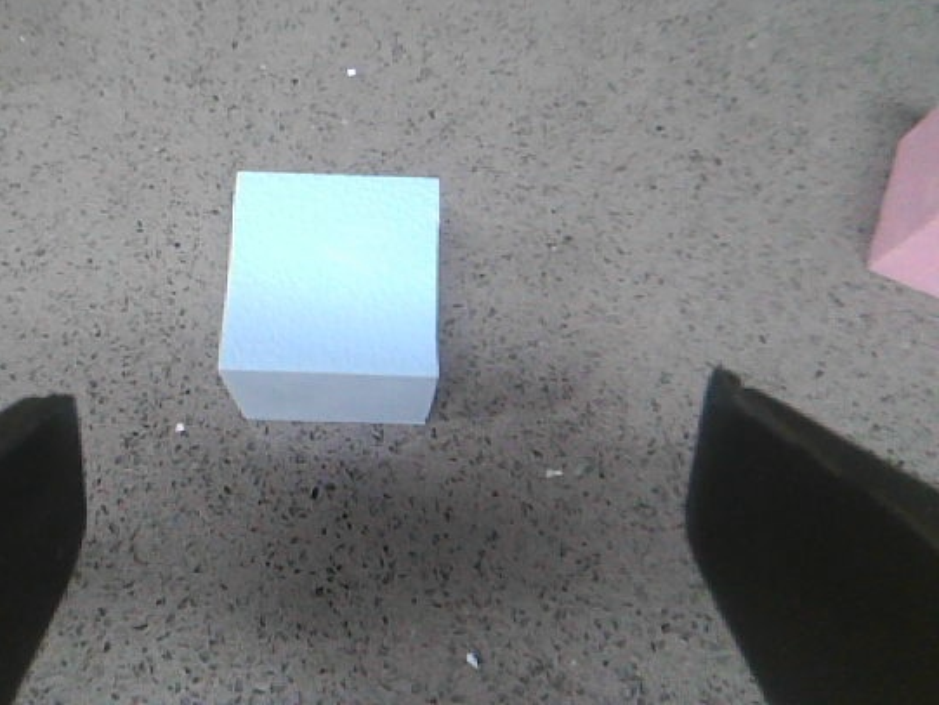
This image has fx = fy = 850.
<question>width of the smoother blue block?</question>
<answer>~0.06 m.</answer>
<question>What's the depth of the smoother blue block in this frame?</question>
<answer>~0.23 m.</answer>
